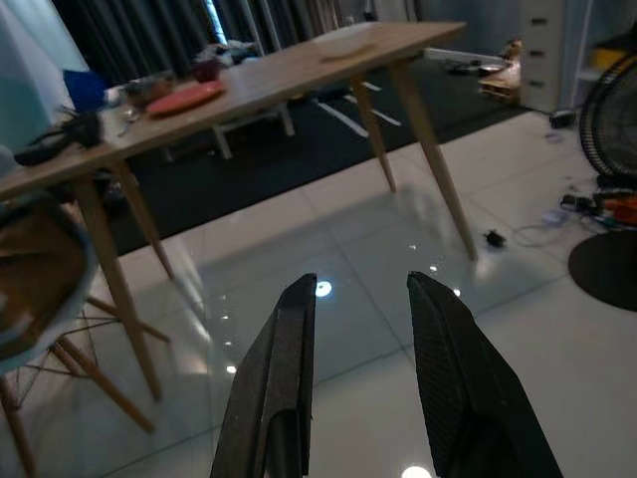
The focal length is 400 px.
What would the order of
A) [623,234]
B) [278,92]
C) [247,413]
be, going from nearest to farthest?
[247,413] → [278,92] → [623,234]

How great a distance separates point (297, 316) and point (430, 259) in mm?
1322

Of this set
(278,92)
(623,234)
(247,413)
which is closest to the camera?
(247,413)

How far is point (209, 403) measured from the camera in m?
1.097

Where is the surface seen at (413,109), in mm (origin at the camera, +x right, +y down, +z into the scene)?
(249, -339, 1085)

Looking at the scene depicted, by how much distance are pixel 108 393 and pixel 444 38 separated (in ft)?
3.904

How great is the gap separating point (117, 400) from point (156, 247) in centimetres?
68.5

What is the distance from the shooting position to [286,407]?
0.219 feet

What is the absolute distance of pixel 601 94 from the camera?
913 mm

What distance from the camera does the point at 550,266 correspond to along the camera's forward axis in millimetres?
1201

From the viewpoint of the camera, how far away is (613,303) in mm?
1027

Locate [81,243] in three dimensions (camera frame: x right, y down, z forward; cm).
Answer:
(-63.9, 2.1, 107.4)

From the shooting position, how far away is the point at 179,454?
0.996 m

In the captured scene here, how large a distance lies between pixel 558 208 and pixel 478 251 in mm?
351

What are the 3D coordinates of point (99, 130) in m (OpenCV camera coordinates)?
(-0.513, -0.242, 0.930)

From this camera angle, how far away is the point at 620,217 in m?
1.251

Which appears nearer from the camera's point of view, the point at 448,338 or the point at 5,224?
the point at 448,338

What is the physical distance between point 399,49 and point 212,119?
0.439 m

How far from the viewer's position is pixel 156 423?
109.3 cm

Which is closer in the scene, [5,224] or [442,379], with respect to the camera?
[442,379]

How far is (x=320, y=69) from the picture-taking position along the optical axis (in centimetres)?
94.5

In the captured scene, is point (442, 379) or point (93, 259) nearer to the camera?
point (442, 379)

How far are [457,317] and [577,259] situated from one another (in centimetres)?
131.6
